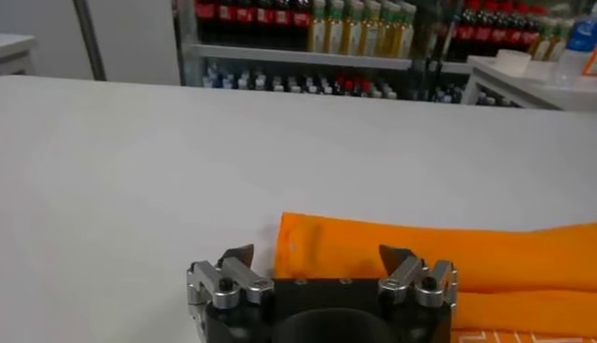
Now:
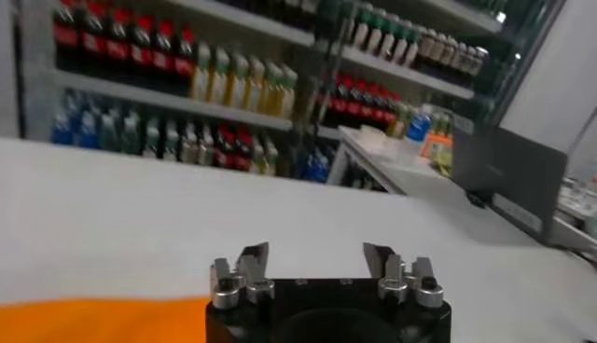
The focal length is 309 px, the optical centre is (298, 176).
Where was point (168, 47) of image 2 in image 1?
[287, 2]
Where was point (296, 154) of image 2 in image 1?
[416, 95]
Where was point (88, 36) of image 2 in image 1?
[222, 7]
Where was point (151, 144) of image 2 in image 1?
hidden
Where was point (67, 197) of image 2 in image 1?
[264, 123]
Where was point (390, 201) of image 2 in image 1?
[557, 118]
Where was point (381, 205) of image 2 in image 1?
[547, 122]
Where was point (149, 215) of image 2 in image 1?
[329, 134]
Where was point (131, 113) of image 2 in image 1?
[259, 74]
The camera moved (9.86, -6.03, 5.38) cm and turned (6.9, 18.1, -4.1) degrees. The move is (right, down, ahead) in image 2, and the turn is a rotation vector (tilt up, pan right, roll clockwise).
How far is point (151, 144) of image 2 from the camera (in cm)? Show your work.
Match in image 1: hidden, so can't triangulate
Depth by eye ≈ 119.4 cm
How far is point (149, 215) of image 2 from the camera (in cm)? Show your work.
Match in image 1: (329, 134)
Lens distortion: small
Without the rotation = (329, 134) rotated by (-6.9, -18.1, 4.1) degrees = (232, 170)
Disparity in x = 232 − 149 = 83 px
Pixels from centre = 232 − 298 = -66 px
Depth = (focal length × move right − pixels from centre × move ahead) ÷ disparity = (309 × 9.86 − (-66) × 5.38) ÷ 83 = (3046.74 − (-355.08)) ÷ 83 = 3401.82 ÷ 83 = 41.0 cm
